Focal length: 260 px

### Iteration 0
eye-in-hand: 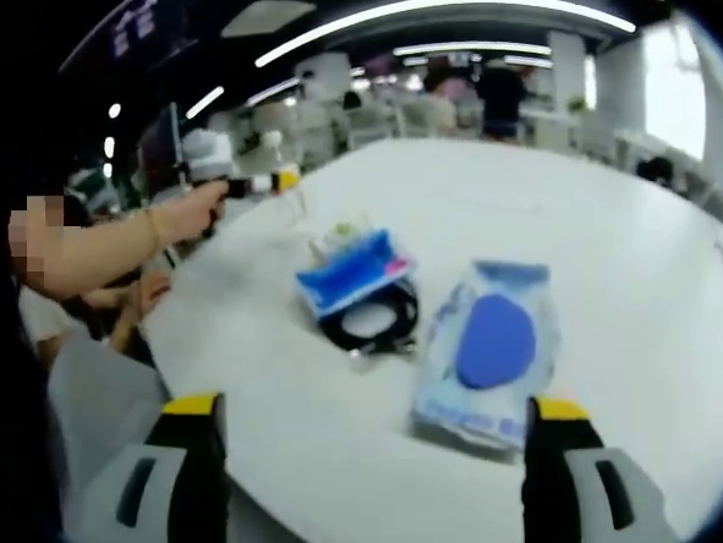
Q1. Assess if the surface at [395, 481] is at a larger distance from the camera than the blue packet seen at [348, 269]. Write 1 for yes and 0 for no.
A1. 0


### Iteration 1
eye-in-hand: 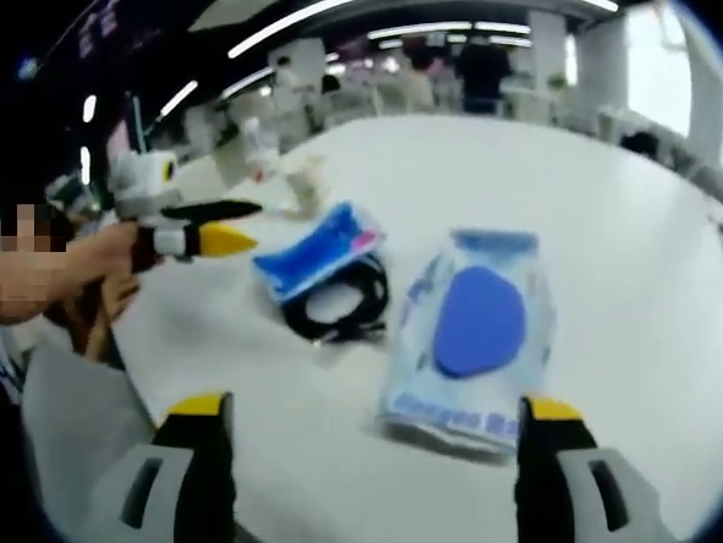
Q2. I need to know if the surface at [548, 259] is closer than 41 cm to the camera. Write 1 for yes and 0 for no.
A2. 1

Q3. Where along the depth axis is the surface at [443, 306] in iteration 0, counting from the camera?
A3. 27.0 cm

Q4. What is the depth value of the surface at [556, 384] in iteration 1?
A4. 14.5 cm

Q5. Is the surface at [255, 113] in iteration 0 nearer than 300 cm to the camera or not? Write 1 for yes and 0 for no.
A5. 0

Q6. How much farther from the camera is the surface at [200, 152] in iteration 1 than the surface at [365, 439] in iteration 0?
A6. 375.7 cm

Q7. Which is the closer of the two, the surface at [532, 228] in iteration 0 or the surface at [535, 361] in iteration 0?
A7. the surface at [535, 361] in iteration 0

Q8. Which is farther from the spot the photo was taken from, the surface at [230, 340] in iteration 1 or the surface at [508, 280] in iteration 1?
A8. the surface at [230, 340] in iteration 1

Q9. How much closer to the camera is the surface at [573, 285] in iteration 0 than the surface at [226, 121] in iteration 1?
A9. 358.5 cm

